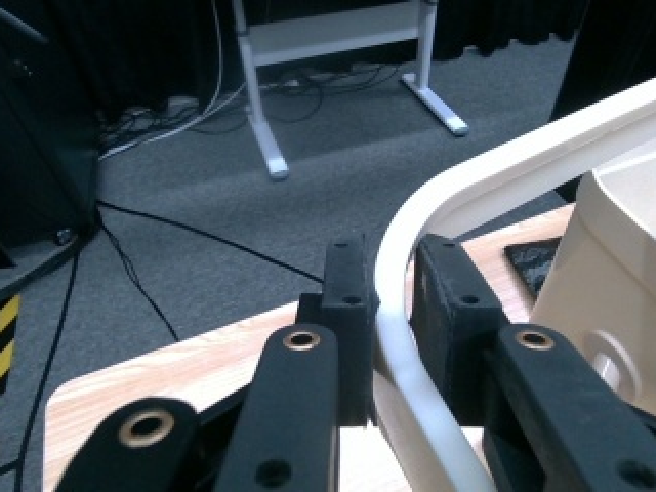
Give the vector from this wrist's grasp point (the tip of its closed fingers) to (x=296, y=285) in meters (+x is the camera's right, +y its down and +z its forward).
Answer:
(-0.106, 0.109, 1.191)

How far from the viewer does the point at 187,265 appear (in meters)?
1.376

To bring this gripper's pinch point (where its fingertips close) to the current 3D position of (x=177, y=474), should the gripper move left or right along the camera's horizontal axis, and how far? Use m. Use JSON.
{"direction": "left", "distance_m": 0.032}

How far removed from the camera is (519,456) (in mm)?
64

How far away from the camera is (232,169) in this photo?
1684mm

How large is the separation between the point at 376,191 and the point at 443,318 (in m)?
1.503

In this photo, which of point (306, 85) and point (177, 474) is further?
point (306, 85)

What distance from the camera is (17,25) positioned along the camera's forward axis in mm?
1034

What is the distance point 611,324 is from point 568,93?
1.463 metres

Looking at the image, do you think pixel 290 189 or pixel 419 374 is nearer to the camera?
pixel 419 374

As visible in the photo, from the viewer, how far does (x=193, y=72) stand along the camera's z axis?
182.5 centimetres

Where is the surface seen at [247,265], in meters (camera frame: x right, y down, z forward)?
(-0.244, 0.059, 1.364)

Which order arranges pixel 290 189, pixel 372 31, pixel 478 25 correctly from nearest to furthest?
pixel 290 189 < pixel 372 31 < pixel 478 25

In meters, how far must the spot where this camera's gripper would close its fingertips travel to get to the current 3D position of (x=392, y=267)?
0.011

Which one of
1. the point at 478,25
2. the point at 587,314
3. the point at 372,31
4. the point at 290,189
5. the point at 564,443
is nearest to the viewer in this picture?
the point at 564,443

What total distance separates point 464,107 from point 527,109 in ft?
0.892

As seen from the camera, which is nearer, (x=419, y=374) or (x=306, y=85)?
(x=419, y=374)

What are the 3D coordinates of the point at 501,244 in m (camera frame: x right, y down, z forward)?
(0.219, -0.001, 0.551)

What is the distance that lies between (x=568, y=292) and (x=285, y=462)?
0.220 m

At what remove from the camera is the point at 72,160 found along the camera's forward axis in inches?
55.20

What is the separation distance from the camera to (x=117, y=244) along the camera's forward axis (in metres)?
1.448

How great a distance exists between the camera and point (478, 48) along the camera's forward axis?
224.4 centimetres

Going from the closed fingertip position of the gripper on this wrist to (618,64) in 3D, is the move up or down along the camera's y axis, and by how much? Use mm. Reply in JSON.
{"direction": "up", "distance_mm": 524}

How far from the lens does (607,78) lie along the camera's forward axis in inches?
49.88

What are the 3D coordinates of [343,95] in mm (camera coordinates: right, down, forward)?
(71, -679, 2004)

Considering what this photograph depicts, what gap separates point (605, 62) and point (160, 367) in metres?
1.419

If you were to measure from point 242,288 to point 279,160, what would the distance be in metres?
0.559
